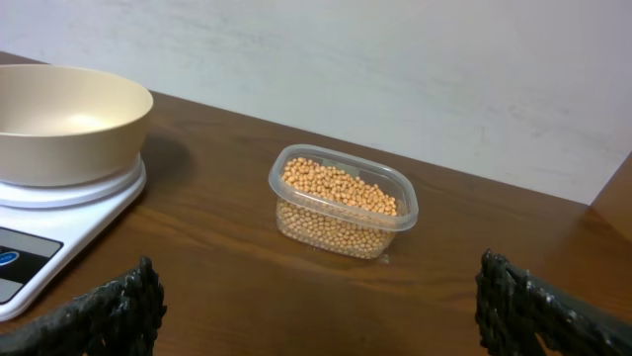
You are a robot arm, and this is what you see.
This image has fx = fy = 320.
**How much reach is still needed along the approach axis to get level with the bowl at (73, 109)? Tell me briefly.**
Approximately 11.2 inches.

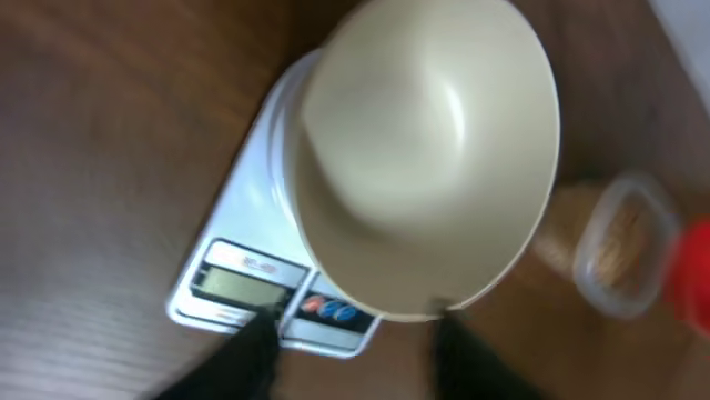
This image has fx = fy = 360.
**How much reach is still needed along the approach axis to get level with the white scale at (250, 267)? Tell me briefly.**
Approximately 4.5 inches.

